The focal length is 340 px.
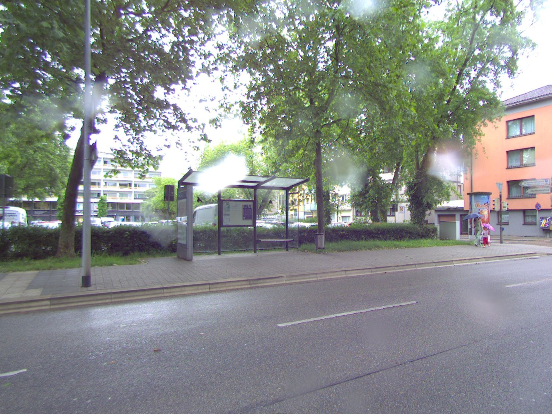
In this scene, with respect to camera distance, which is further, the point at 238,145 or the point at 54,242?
the point at 238,145

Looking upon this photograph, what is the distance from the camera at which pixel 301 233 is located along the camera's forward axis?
56.6 ft

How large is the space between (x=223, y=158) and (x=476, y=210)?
29.1m

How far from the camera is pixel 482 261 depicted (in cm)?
1220

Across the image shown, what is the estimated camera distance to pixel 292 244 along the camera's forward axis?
45.7 ft

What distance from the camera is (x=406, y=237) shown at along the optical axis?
18829mm

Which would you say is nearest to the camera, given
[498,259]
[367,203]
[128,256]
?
[128,256]

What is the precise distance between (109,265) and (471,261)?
1199 cm

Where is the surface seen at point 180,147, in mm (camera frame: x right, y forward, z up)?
(-3918, 14069, 2346)

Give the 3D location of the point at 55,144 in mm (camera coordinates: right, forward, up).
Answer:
(-31537, 49388, 8661)

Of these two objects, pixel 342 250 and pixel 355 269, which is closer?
pixel 355 269

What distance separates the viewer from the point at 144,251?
12.8 metres

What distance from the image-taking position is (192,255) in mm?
11856

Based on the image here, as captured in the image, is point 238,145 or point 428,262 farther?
point 238,145

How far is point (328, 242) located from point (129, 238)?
8227 millimetres

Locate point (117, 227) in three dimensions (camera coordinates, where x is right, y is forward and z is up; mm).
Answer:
(-5936, 12847, -727)

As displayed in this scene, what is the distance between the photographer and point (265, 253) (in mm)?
12069

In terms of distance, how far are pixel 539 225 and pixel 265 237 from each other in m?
27.3

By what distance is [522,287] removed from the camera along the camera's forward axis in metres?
7.31

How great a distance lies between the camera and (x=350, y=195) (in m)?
26.2

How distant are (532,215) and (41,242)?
36454mm

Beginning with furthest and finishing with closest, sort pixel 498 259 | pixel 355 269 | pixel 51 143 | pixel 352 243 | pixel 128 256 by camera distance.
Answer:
pixel 51 143 > pixel 352 243 > pixel 498 259 > pixel 128 256 > pixel 355 269

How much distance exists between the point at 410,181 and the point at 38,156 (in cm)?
4789
